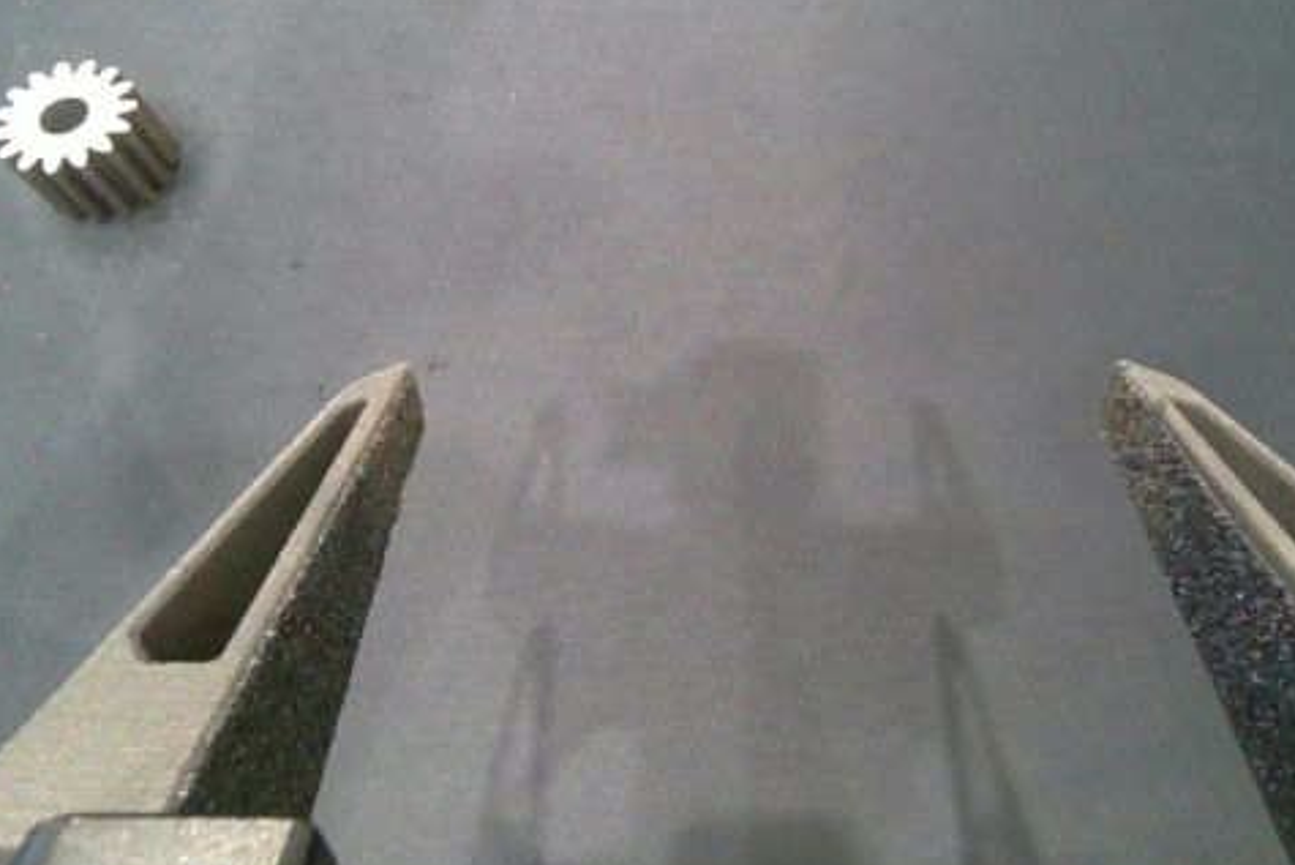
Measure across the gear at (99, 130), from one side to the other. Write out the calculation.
Actual span ≈ 4.1 cm
Edges: (39, 190), (136, 94)
Span in pixels = sqrt((136 - 39)^2 + (190 - 94)^2) = 136 px
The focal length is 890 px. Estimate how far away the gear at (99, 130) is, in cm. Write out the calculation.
Distance = focal length * actual span / span in pixels = 890 * 4.1 / 136 = 26.8 cm
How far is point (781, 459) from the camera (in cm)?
24.5
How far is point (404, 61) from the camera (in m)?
0.302
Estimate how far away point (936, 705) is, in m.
0.219
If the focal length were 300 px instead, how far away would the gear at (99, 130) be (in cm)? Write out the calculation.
Distance = focal length * actual span / span in pixels = 300 * 4.1 / 136 = 9.0 cm
